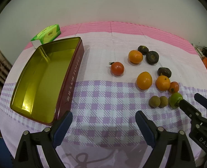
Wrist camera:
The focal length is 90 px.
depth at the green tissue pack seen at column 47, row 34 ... 27.2 cm.
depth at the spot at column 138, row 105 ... 16.2 cm.
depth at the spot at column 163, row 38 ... 31.7 cm.
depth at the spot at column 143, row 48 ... 22.9 cm.
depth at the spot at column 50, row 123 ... 10.3 cm.
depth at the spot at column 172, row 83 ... 16.4 cm.
